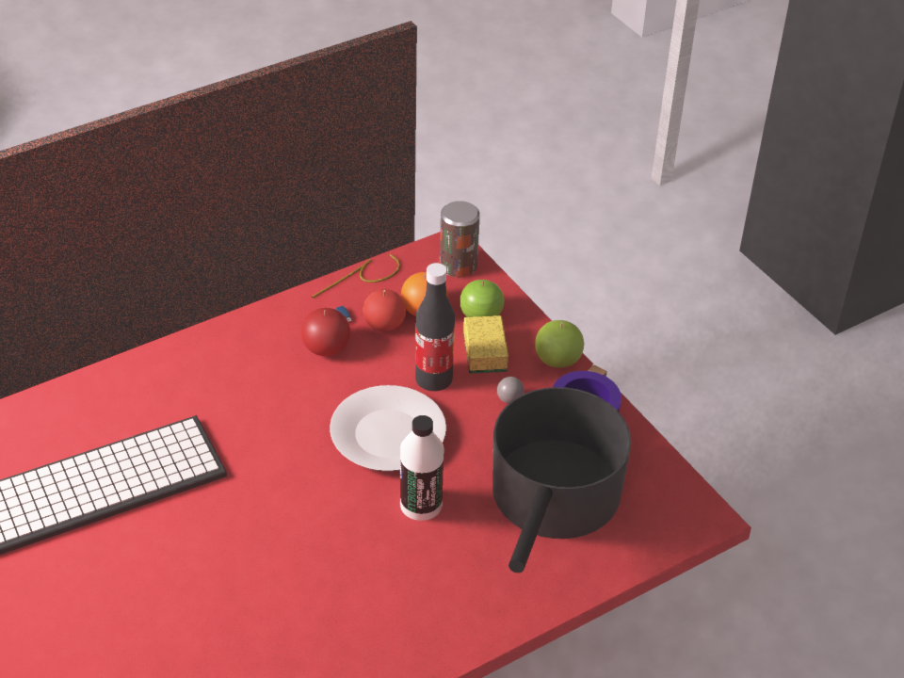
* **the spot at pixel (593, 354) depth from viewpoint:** 3.61 metres.
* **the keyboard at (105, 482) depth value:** 2.32 metres.
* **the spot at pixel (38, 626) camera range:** 2.15 metres.
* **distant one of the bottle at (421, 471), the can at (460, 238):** The can.
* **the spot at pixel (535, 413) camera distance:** 2.37 metres.
